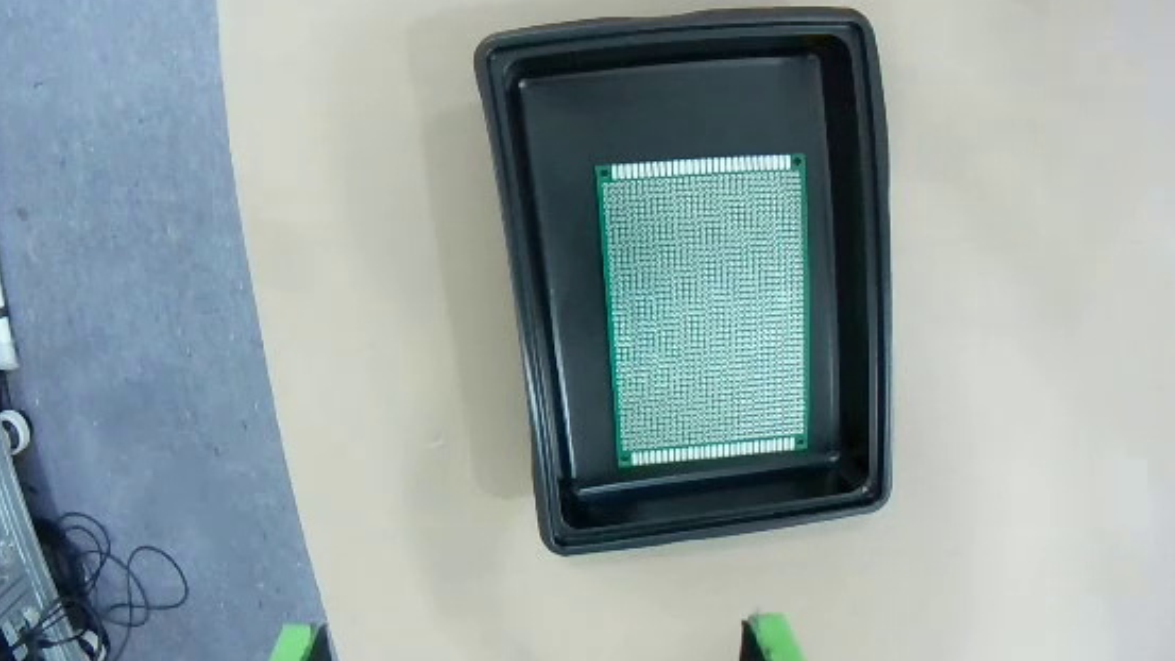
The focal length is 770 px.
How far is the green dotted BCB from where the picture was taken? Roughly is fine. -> 11 inches
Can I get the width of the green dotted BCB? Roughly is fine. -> 3 inches
